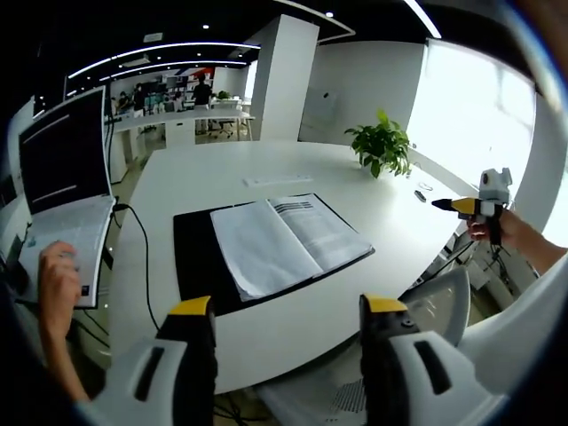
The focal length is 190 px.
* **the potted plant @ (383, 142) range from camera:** 852 mm
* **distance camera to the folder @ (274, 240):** 455 mm
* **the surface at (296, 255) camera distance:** 424 mm
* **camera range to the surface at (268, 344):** 257 mm
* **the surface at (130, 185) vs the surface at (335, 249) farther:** The surface at (130, 185)
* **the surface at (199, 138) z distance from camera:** 3680 mm
